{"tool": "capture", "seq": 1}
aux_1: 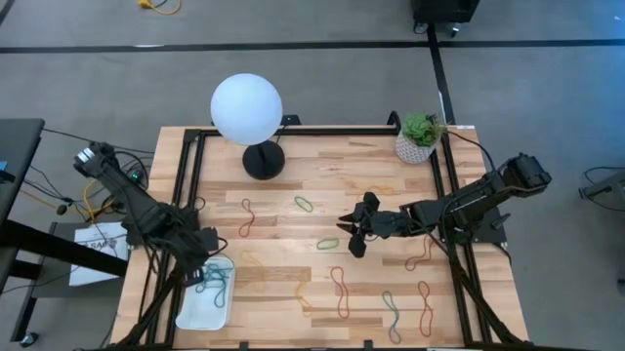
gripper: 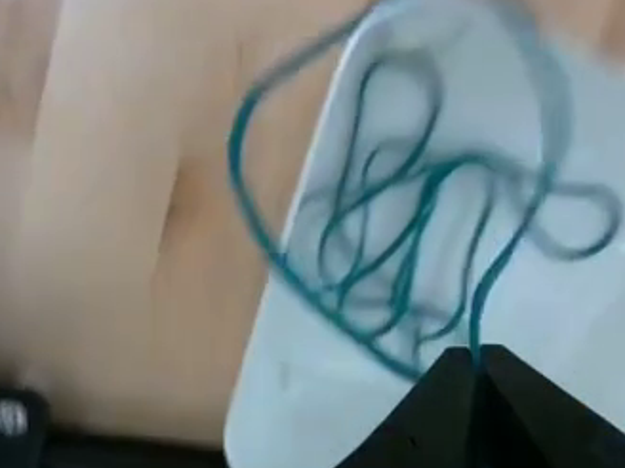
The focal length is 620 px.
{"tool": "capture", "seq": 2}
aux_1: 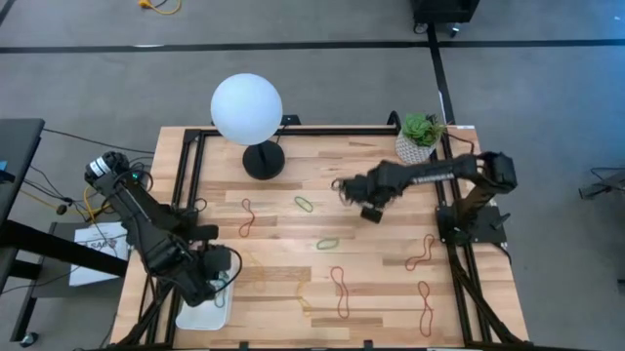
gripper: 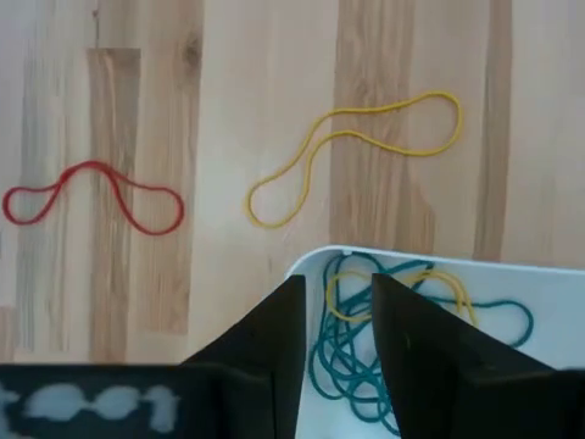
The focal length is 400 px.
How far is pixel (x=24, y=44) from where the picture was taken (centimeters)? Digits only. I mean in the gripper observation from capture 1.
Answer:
21.1
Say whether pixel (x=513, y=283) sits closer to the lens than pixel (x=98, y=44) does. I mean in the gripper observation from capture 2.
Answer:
Yes.
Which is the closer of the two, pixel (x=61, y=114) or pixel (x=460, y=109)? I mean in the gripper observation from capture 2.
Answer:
pixel (x=460, y=109)
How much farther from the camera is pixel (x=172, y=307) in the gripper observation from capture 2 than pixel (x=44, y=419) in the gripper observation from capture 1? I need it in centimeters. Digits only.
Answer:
5.2
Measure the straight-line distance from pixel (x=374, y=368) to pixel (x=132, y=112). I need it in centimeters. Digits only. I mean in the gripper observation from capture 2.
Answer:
23.0
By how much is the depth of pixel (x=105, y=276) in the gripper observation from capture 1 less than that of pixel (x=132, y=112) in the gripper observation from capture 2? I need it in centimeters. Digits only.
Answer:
4.0
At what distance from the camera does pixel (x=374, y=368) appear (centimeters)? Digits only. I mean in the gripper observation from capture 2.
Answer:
24.0
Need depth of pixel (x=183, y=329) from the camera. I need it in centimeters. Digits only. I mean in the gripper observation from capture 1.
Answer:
23.8
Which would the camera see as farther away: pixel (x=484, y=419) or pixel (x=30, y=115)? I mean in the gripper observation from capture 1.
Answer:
pixel (x=30, y=115)
